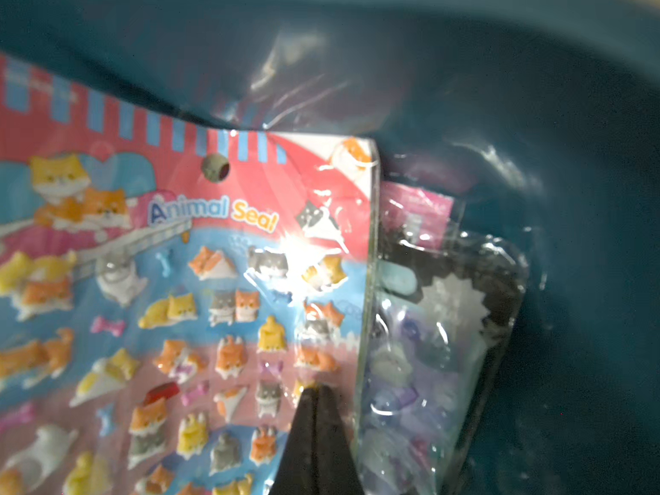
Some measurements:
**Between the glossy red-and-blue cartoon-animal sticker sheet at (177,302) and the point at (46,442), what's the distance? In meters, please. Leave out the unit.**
0.043

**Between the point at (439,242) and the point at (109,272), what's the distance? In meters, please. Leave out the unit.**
0.099

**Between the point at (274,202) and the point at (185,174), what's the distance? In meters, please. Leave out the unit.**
0.031

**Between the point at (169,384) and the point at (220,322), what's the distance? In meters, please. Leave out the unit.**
0.024

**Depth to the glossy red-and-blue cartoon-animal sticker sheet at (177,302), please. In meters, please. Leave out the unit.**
0.094

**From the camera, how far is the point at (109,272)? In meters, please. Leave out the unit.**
0.082

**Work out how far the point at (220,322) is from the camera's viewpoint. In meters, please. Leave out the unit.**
0.098

